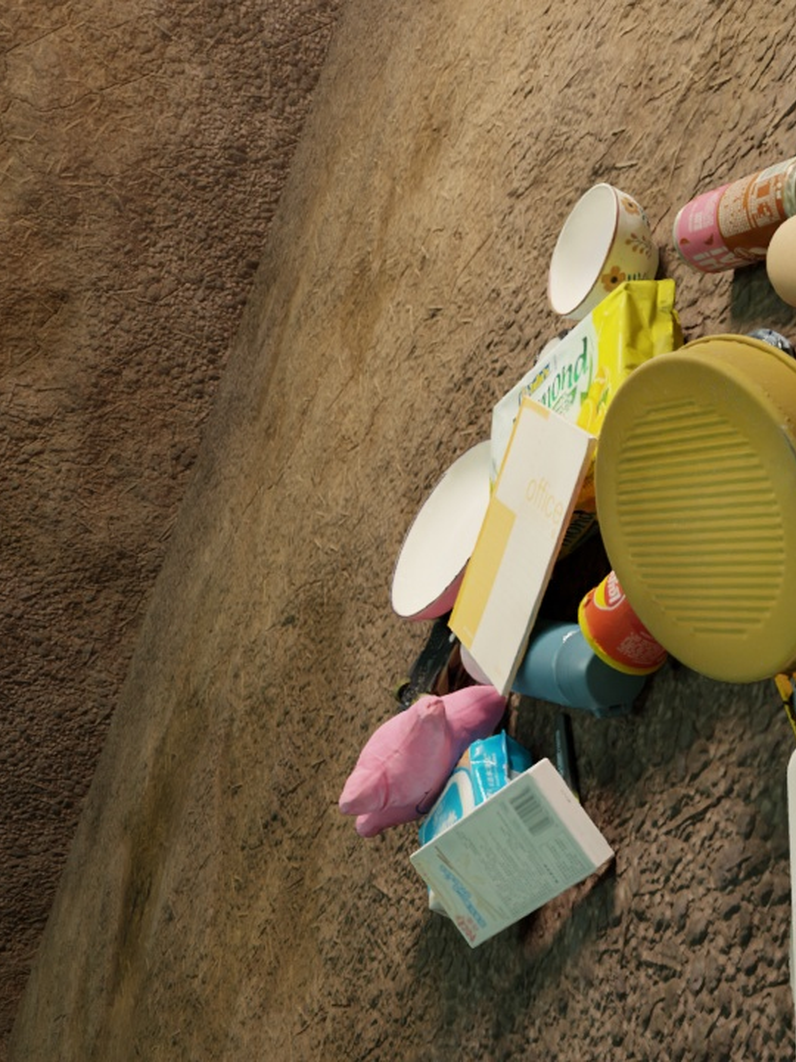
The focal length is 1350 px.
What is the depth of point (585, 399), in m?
1.041
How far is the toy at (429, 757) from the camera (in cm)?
113.2
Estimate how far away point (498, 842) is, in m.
0.975
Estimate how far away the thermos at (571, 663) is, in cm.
104.1
